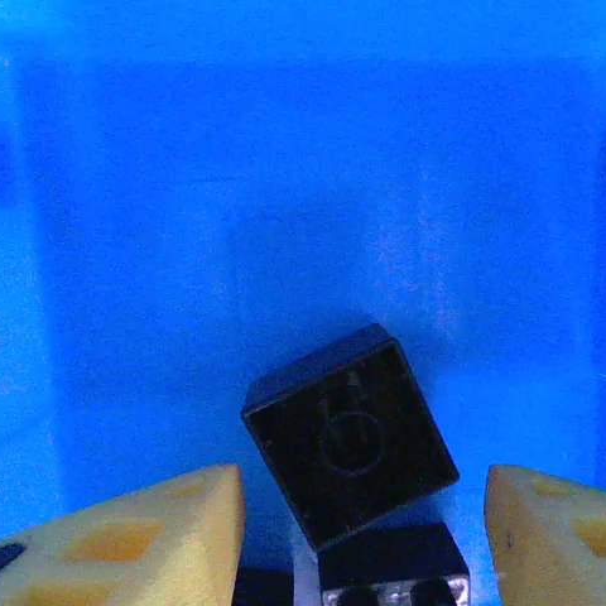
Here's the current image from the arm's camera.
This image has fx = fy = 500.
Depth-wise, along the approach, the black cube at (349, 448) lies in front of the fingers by 6 millimetres.
